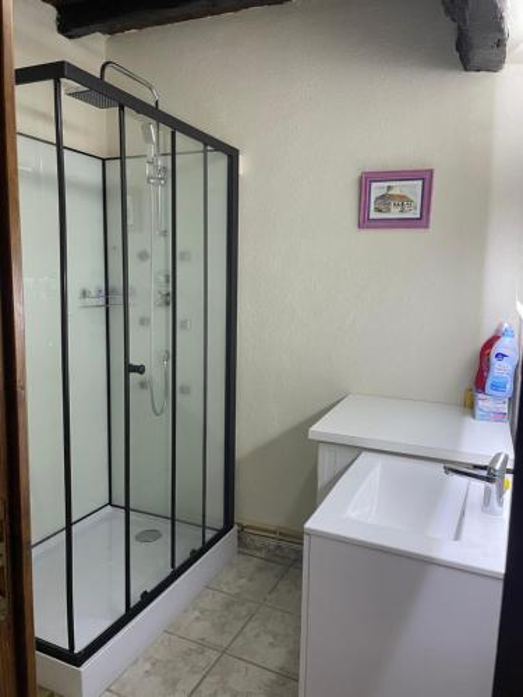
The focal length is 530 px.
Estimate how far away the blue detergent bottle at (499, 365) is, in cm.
209.6
